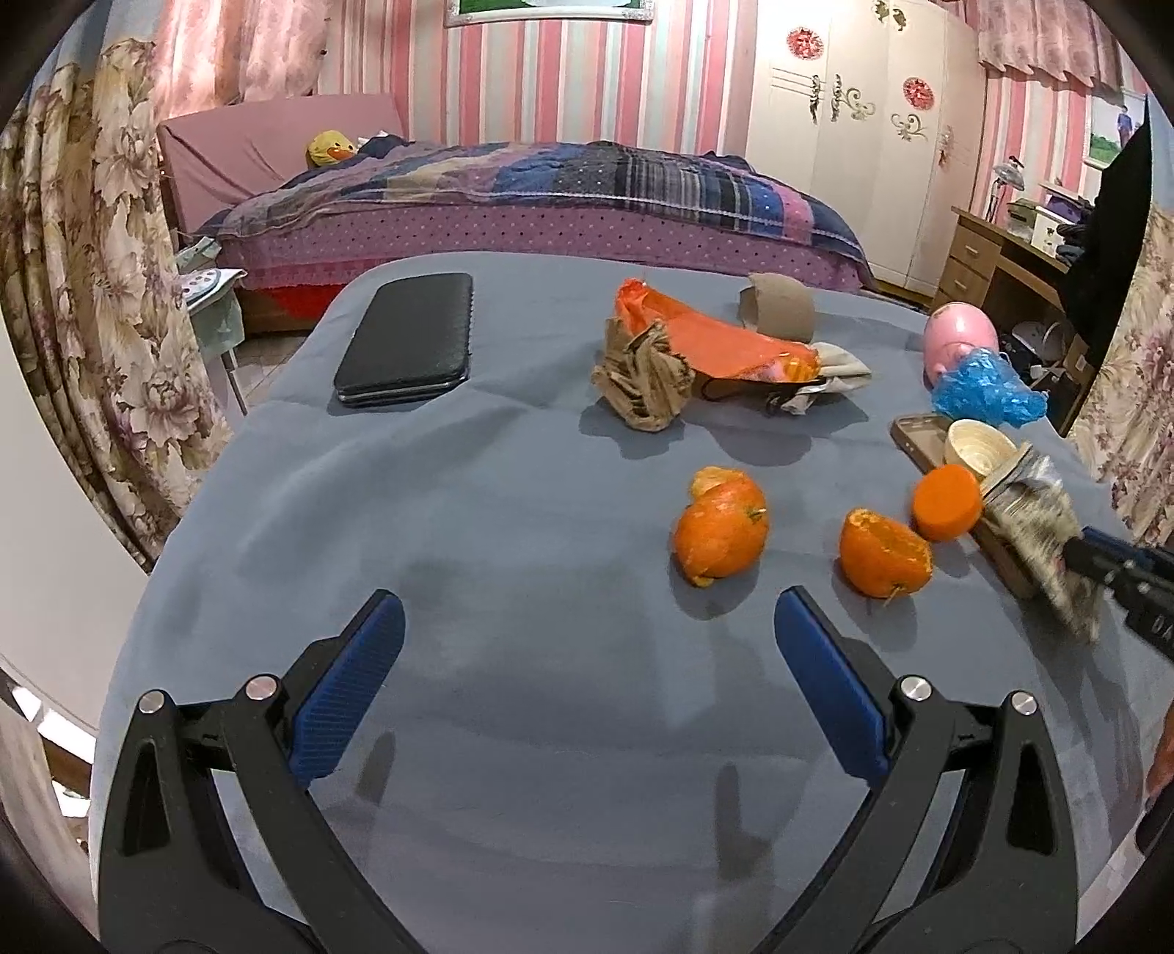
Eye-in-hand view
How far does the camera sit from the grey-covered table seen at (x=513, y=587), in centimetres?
15.7cm, roughly.
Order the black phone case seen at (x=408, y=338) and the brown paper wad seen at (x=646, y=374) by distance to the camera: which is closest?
The brown paper wad, by the look of it.
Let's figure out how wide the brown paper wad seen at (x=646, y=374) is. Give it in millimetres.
51mm
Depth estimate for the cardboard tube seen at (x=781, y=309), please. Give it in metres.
The depth is 0.289m.
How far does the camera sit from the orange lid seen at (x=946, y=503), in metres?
About 0.172m from the camera.
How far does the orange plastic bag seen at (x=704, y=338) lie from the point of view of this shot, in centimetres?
26.3cm or so.
